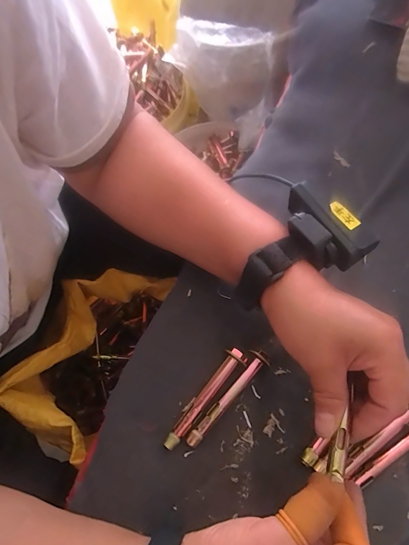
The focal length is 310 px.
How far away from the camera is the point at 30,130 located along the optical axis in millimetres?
251

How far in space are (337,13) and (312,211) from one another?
341 millimetres

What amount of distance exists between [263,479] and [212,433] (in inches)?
2.32

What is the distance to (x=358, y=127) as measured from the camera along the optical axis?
37.7 centimetres

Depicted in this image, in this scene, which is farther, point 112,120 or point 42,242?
point 42,242

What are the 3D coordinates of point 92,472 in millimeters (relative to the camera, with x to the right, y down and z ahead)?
(-101, 181, 262)

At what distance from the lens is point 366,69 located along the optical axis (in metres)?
0.39

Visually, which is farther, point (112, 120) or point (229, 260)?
point (112, 120)

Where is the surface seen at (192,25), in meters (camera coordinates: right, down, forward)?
(-0.021, -0.427, 0.619)

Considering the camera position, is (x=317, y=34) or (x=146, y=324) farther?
(x=146, y=324)

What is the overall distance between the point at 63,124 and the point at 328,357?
0.855ft

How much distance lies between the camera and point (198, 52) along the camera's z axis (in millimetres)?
616

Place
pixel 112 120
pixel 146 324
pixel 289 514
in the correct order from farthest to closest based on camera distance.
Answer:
pixel 146 324, pixel 112 120, pixel 289 514

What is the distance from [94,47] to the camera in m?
0.27

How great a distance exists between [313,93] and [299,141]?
62mm

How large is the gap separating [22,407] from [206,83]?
2.043ft

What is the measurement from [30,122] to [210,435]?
285mm

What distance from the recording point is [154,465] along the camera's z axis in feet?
0.83

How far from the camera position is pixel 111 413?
0.905 ft

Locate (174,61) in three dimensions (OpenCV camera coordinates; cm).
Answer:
(-5.6, -38.6, 64.9)

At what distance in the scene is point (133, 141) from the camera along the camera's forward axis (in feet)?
0.95

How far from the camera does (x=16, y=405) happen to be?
1.110 ft

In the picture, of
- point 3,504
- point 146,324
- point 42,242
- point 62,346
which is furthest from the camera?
point 146,324
